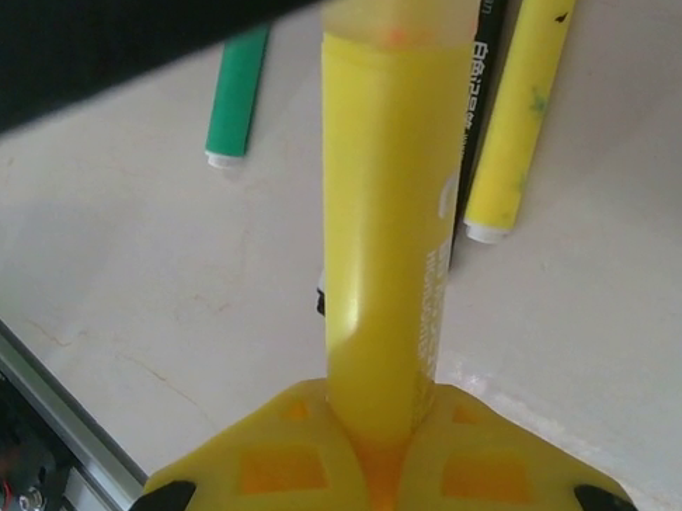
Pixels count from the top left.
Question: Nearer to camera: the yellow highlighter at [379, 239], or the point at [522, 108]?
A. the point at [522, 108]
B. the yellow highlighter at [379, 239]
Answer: B

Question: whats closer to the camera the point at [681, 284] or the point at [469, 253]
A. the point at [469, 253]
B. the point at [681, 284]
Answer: B

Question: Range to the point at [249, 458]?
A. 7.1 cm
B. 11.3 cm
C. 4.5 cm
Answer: A

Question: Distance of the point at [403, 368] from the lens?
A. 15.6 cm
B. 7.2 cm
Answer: B

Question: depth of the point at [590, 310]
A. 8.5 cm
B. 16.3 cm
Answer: B

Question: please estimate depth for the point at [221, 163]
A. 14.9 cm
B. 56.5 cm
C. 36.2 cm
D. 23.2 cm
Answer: D

